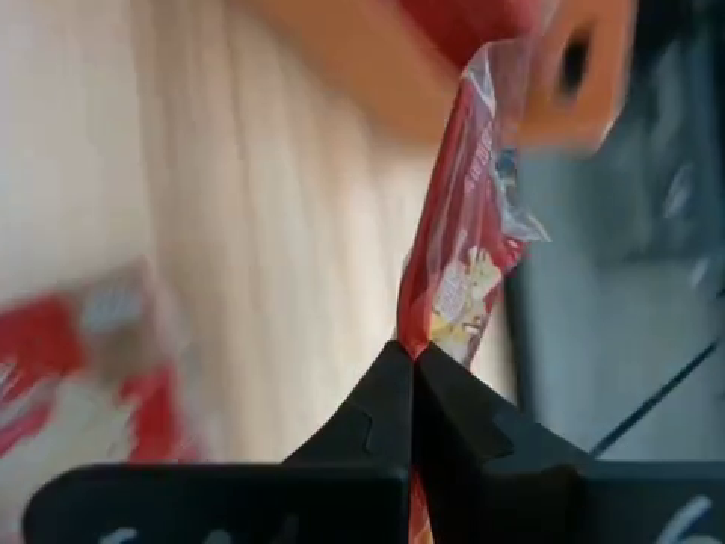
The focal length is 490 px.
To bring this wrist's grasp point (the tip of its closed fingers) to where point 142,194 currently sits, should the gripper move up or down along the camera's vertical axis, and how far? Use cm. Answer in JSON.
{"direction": "up", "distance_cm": 5.4}

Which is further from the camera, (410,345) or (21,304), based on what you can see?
(21,304)

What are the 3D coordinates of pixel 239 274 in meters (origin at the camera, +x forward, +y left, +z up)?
(0.252, 0.063, -0.001)

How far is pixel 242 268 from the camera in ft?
0.83

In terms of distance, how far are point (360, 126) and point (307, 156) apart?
0.05 metres

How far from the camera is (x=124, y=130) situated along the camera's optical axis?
217mm

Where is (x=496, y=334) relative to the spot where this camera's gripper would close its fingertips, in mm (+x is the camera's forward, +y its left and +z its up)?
(295, -99, -33)

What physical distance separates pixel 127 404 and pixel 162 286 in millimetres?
53

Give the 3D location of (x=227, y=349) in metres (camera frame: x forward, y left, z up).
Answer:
(0.245, 0.068, -0.039)

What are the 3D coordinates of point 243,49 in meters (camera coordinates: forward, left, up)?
(0.261, 0.063, 0.119)

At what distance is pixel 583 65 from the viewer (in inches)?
12.78

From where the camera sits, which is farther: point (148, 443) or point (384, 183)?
point (384, 183)

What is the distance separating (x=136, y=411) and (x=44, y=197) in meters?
0.10

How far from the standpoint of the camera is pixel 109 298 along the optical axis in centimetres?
20.9

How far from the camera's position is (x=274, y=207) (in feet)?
0.88

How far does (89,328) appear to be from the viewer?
0.666ft

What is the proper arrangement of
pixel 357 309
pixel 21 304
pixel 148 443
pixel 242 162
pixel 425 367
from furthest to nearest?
pixel 357 309 → pixel 242 162 → pixel 148 443 → pixel 21 304 → pixel 425 367

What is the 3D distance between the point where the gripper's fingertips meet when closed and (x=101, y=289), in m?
0.16

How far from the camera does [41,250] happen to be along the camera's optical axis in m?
0.19

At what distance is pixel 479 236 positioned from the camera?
0.398ft

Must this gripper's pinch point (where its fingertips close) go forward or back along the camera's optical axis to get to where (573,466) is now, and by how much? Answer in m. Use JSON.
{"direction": "back", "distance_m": 0.068}

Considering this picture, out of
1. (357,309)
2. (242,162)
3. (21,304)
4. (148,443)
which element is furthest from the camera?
(357,309)

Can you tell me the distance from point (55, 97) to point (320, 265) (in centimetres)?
15.1

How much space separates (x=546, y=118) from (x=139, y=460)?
0.30 meters

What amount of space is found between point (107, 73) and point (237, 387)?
6.17 inches

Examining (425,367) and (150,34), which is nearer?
(425,367)

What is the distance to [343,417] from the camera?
0.07m
